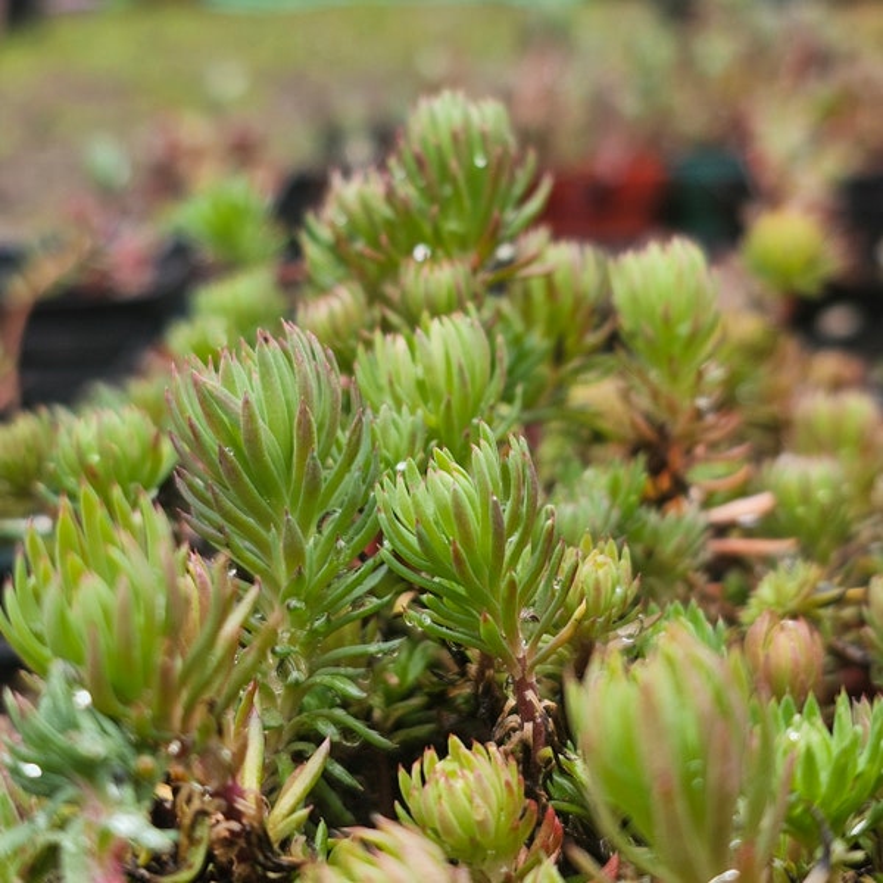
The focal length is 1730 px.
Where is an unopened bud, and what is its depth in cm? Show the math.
Position in the image: (785, 655)
Edges: (760, 615), (808, 695)
Apparent size = sqrt((808 - 760)^2 + (695 - 615)^2) = 93 px
Physical size ≈ 1.3 cm
Depth = focal length * physical size / apparent size = 1730 * 1.3 / 93 = 24.2 cm
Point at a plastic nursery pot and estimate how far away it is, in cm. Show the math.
Position in the image: (97, 331)
Edges: (19, 384), (196, 267)
Apparent size = sqrt((196 - 19)^2 + (384 - 267)^2) = 212 px
Physical size ≈ 8.2 cm
Depth = focal length * physical size / apparent size = 1730 * 8.2 / 212 = 66.9 cm
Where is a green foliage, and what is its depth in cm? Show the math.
Position in the image: (277, 467)
Edges: (245, 343), (318, 611)
Apparent size = sqrt((318 - 245)^2 + (611 - 343)^2) = 278 px
Physical size ≈ 3.7 cm
Depth = focal length * physical size / apparent size = 1730 * 3.7 / 278 = 23.0 cm
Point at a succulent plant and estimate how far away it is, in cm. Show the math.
Position in the image: (437, 378)
Edges: (359, 356), (501, 396)
Apparent size = sqrt((501 - 359)^2 + (396 - 356)^2) = 148 px
Physical size ≈ 2.2 cm
Depth = focal length * physical size / apparent size = 1730 * 2.2 / 148 = 25.7 cm
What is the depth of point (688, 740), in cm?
19.6
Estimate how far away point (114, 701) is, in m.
0.20
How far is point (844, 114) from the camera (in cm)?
96.5
